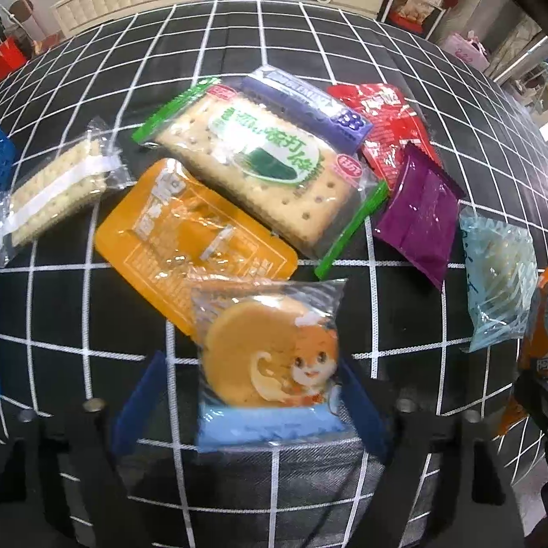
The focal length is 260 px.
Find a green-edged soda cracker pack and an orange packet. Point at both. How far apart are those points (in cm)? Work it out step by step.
Green-edged soda cracker pack: pixel (265, 169), depth ~ 10.9 cm
Orange packet: pixel (189, 245), depth ~ 11.1 cm
Gap across the image ~ 4.8 cm
Depth gap = 11.1 - 10.9 = 0.2 cm
Distance = sqrt(gap across the image**2 + depth gap**2) = sqrt(4.8**2 + 0.2**2) = 4.8 cm
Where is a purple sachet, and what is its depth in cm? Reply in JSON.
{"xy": [421, 211], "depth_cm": 11.2}
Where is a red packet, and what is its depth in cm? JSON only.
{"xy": [388, 122], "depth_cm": 12.3}
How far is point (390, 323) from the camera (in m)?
0.114
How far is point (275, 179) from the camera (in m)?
0.108
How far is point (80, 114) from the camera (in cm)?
13.2
